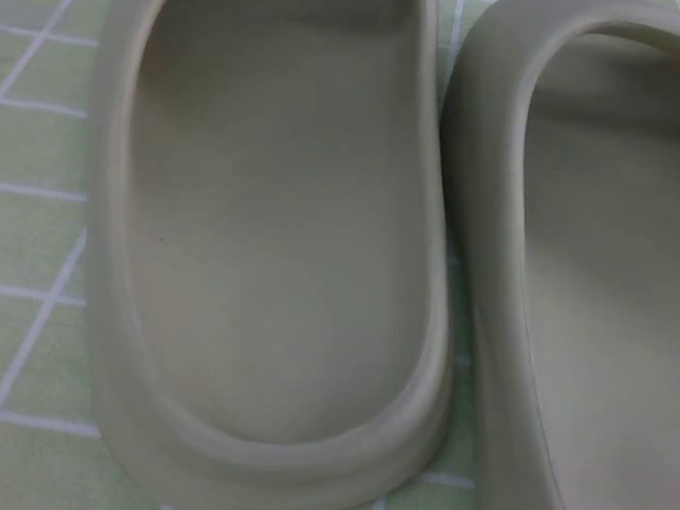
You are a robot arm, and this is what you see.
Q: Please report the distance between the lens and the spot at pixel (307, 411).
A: That's 0.223 m.
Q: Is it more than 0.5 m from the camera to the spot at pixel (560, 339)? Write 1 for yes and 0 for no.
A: 0
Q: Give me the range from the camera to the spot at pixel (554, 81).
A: Its depth is about 0.293 m.
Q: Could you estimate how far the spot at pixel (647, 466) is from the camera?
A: I'd estimate 0.221 m.
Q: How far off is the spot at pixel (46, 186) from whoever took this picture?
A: Roughly 0.302 m.
